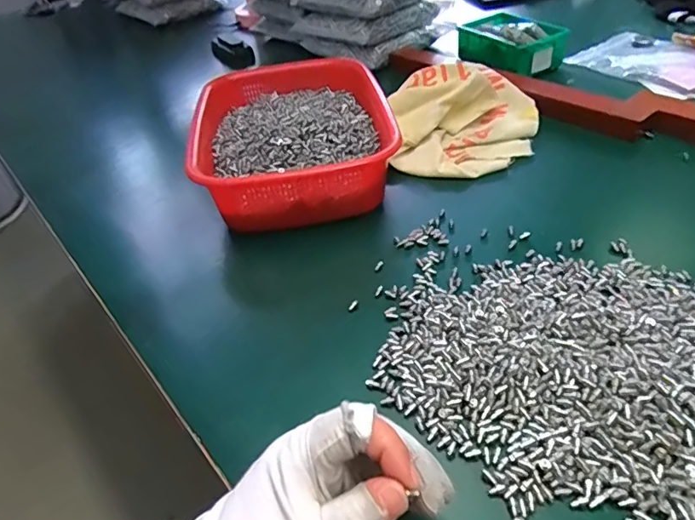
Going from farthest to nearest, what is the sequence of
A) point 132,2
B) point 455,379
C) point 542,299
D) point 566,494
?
point 132,2
point 542,299
point 455,379
point 566,494

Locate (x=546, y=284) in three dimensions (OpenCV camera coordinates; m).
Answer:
(0.160, 0.020, 0.397)

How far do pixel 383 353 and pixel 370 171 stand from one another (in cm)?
18.2

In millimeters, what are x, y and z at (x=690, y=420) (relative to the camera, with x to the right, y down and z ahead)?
(201, 94, 286)

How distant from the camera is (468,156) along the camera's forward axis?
56.0 cm

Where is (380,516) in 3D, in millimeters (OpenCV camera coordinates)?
(14, 112, 215)

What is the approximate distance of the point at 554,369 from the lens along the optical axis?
0.325 meters

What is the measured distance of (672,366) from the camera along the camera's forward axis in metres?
0.313

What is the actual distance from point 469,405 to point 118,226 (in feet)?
3.467

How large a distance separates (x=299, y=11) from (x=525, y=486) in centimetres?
82.3

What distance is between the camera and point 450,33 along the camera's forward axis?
0.865 m

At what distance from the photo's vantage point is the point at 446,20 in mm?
860

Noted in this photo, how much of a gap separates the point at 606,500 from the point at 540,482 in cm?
3.4

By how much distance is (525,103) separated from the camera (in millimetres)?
625

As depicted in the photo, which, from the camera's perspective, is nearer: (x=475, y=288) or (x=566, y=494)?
(x=566, y=494)

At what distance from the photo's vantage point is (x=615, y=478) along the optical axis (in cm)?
27.4

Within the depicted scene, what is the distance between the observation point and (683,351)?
1.068 feet

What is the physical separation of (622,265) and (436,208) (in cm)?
17.5

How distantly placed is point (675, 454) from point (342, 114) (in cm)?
45.1

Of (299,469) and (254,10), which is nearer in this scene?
(299,469)

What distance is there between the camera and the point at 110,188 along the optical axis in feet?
3.340

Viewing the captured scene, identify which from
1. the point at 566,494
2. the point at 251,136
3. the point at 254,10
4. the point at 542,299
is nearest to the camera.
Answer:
the point at 566,494

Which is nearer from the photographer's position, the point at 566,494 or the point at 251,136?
the point at 566,494
